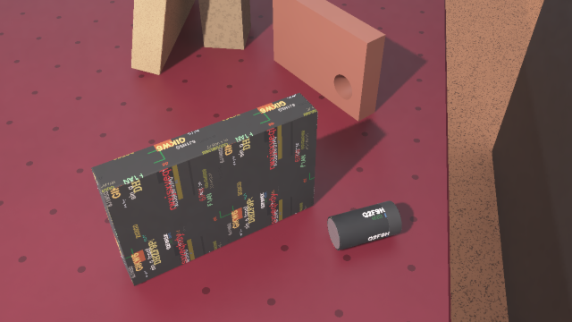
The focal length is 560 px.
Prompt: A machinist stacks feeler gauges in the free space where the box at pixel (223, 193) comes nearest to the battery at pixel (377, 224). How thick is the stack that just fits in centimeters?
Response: About 3 centimeters

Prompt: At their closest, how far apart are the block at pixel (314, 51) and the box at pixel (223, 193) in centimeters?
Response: About 10 centimeters

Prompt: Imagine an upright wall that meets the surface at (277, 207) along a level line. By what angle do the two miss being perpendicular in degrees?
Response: About 90 degrees

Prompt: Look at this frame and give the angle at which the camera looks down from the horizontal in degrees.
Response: About 44 degrees

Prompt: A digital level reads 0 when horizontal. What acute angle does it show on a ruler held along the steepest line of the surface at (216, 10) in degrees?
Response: About 90 degrees

